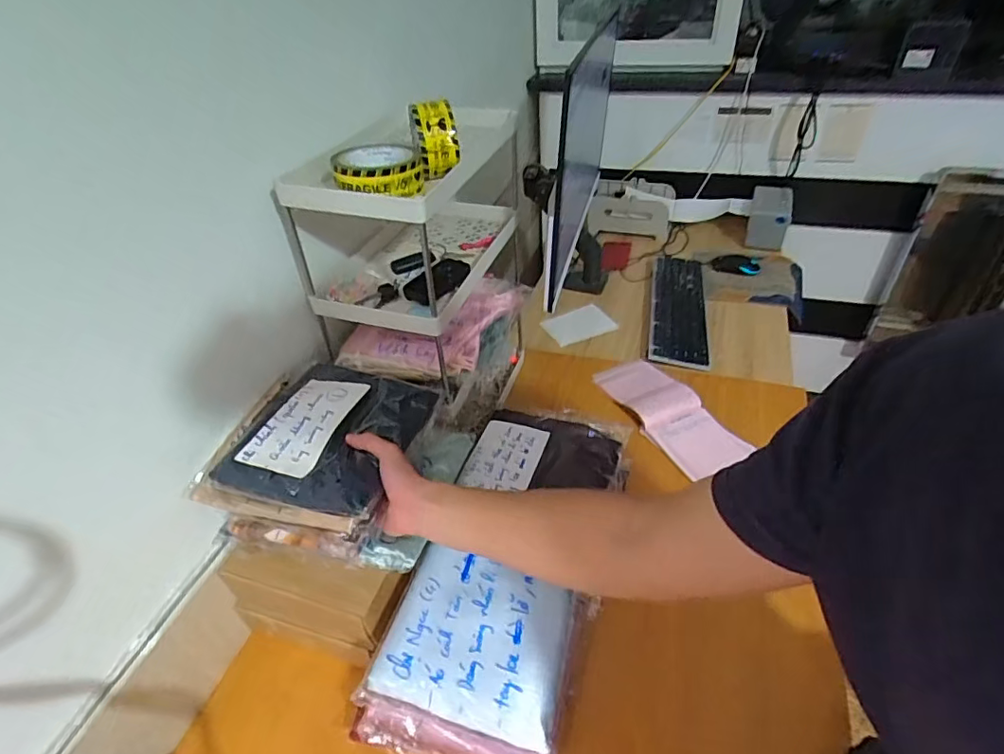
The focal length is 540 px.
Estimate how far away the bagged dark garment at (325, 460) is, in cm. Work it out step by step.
Opposite edges: (191, 497), (437, 394)
Physical size: about 32.6 cm
Size in the image = sqrt((437 - 191)^2 + (497 - 394)^2) = 267 px
Distance = focal length * physical size / size in the image = 540 * 32.6 / 267 = 65.9 cm
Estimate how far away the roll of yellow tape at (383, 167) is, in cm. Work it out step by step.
Opposite edges: (331, 170), (423, 170)
Physical size: about 11.0 cm
Size in the image = 423 - 331 = 92 px
Distance = focal length * physical size / size in the image = 540 * 11.0 / 92 = 64.6 cm
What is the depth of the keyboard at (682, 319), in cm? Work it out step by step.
Opposite edges: (685, 258), (678, 366)
Physical size: about 24.4 cm
Size in the image = sqrt((685 - 678)^2 + (366 - 258)^2) = 108 px
Distance = focal length * physical size / size in the image = 540 * 24.4 / 108 = 122.0 cm
